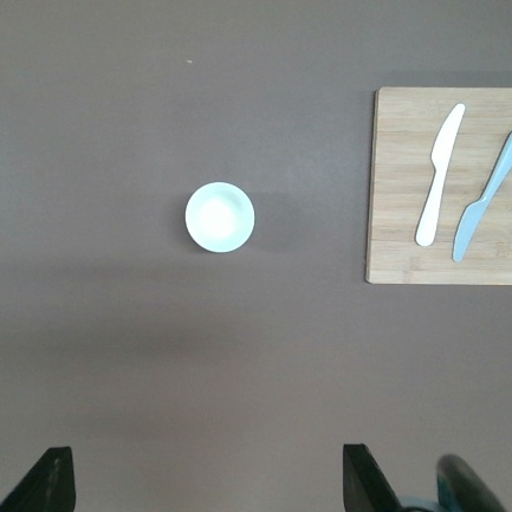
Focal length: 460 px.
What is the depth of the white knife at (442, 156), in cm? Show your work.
Real size ≈ 16.9 cm
Edge pixels: (421, 245), (454, 107)
Apparent size = √((454 - 421)² + (245 - 107)²) = 142 px
Depth = focal length · real size / apparent size = 460 · 16.9 / 142 = 54.7 cm
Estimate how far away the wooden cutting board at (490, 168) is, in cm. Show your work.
Real size ≈ 23.7 cm
Edge pixels: (490, 284), (491, 89)
Apparent size = √((491 - 490)² + (284 - 89)²) = 195 px
Depth = focal length · real size / apparent size = 460 · 23.7 / 195 = 55.9 cm
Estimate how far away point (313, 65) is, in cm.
55.3
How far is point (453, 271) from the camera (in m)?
0.577
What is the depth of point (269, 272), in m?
0.596
